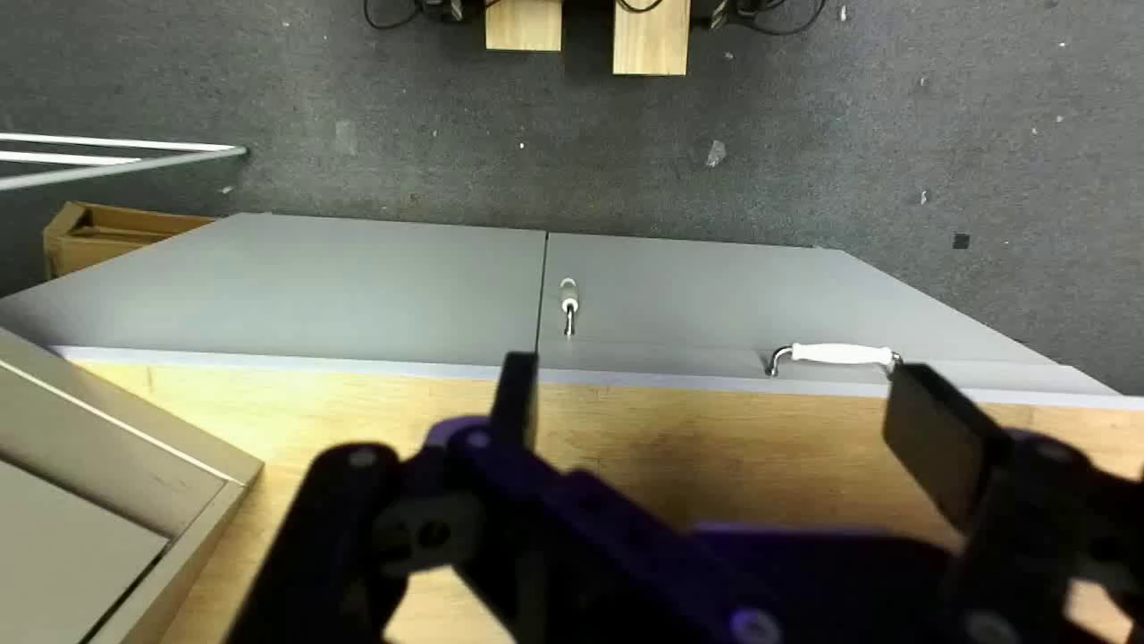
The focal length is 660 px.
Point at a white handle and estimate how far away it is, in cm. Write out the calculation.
Position in the image: (840, 354)
Opposite edges: (791, 350), (894, 357)
Span in pixels = √((894 − 791)² + (357 − 350)²) = 103 px
Real span ≈ 10.6 cm
Distance from the camera = focal length × real span / span in pixels = 660 × 10.6 / 103 = 67.9 cm
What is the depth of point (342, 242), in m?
1.172
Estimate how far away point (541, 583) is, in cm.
10.0
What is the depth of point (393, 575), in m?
0.118
